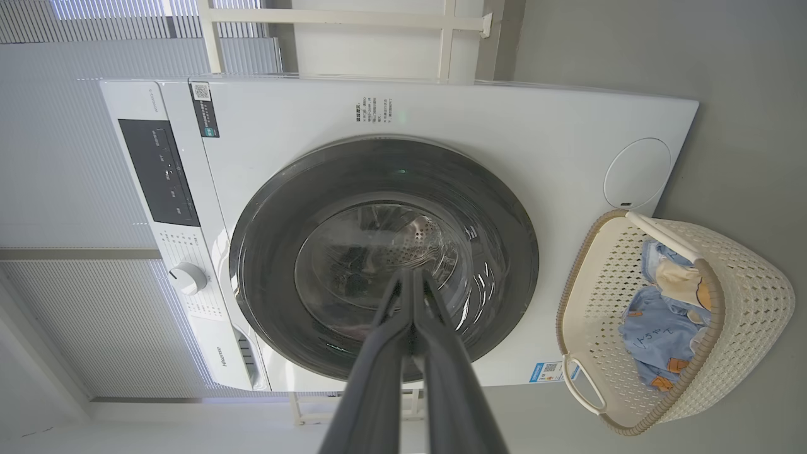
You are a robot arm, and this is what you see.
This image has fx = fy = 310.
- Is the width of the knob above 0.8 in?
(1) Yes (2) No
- 1
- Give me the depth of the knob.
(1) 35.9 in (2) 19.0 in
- 2
